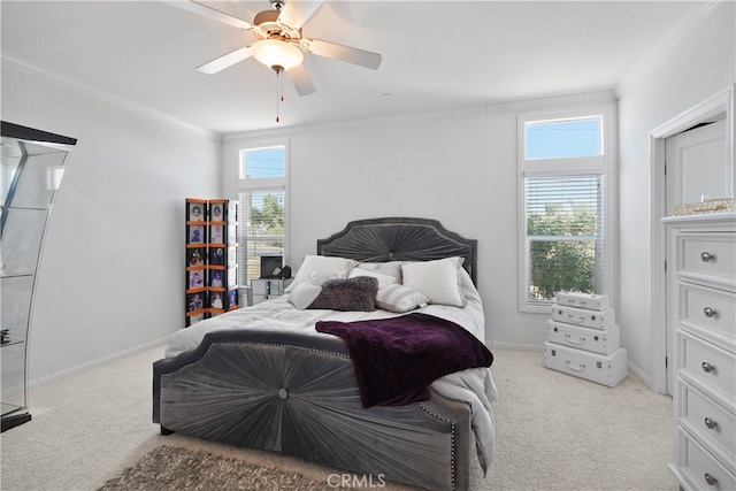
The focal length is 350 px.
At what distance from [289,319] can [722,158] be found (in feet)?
9.97

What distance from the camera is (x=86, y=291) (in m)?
3.32

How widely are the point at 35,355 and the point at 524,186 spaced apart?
15.8 ft

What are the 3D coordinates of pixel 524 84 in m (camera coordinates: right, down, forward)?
(1.48, -1.52, 3.33)

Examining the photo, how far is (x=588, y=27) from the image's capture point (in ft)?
7.93

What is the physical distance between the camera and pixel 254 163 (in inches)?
194

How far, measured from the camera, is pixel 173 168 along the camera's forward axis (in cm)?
426

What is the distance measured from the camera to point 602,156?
356 centimetres

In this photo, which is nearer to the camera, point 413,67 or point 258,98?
point 413,67

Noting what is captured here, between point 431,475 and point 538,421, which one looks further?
point 538,421

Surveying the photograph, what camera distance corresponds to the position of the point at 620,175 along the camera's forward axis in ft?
11.3

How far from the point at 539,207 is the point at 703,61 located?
176 centimetres

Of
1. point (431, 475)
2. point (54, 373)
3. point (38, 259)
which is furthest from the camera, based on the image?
point (54, 373)

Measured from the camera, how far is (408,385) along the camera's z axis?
1683 millimetres

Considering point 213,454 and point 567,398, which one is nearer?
point 213,454

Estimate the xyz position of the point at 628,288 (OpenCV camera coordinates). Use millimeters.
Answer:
(2426, 396, 3285)

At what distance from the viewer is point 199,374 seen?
6.77 feet

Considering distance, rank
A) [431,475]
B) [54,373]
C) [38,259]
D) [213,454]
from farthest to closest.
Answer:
1. [54,373]
2. [38,259]
3. [213,454]
4. [431,475]

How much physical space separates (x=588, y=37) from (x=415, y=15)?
4.28 feet

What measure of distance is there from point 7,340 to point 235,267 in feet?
7.68

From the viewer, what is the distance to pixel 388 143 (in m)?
4.25

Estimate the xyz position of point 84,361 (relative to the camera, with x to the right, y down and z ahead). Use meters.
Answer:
(-2.65, 1.09, 3.30)

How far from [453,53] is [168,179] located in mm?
3448
